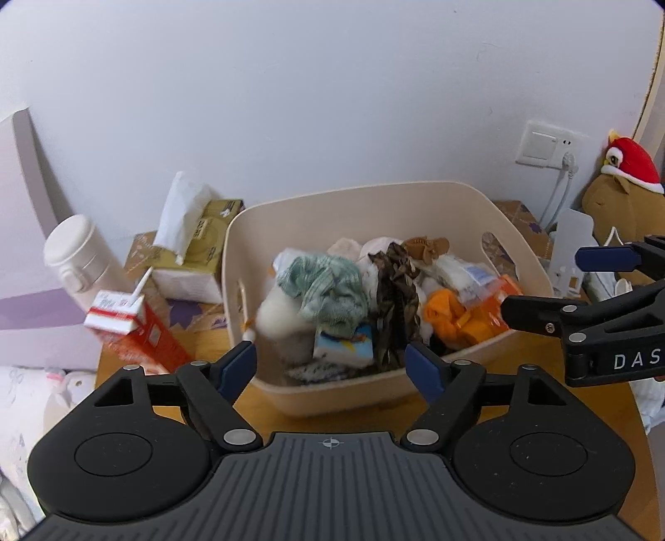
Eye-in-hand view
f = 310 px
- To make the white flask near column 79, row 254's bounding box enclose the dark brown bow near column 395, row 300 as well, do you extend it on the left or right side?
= right
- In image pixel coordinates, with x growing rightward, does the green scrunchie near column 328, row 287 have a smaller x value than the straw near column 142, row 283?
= no
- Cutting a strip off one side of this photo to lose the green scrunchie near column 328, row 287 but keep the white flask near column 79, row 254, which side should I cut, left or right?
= right
